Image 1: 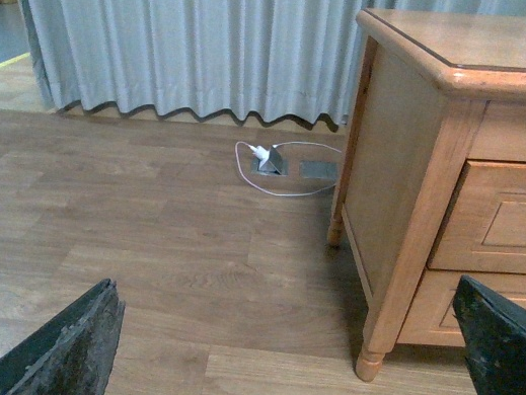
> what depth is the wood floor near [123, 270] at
It's 88.1 cm away.
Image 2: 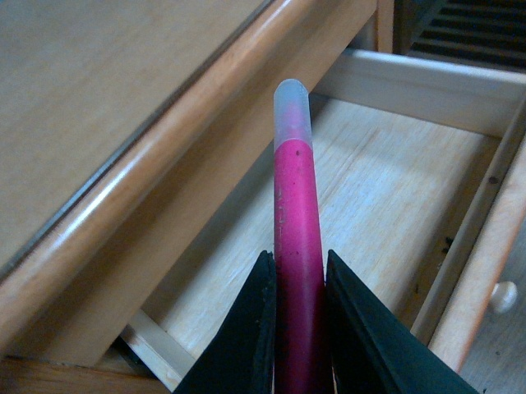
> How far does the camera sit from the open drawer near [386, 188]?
Maybe 33.0 cm.
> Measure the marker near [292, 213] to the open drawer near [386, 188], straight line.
They're about 25.7 cm apart.
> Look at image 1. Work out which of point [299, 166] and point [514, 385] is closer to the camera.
Going with point [514, 385].
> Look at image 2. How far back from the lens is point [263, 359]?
6.3 cm from the camera.
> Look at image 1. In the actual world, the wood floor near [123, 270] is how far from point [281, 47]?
I'd say 100.0 cm.
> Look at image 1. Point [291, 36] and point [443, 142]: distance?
Estimated: 116.4 cm.
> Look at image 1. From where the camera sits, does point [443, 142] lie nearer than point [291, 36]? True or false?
True.
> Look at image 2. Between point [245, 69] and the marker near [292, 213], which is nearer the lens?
The marker near [292, 213].
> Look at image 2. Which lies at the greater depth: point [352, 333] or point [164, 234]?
Looks like point [164, 234].
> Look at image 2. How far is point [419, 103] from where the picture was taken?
34.2 cm or so.
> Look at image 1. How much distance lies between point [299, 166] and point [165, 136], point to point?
Close to 51.6 cm.
